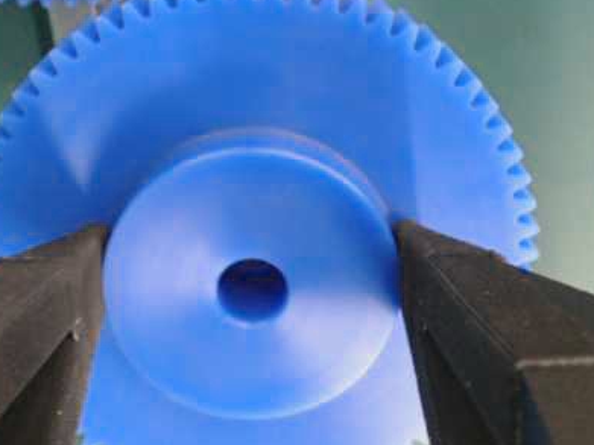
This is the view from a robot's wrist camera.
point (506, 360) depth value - 104 mm
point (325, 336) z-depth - 153 mm
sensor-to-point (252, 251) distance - 150 mm
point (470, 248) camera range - 146 mm
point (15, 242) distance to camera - 171 mm
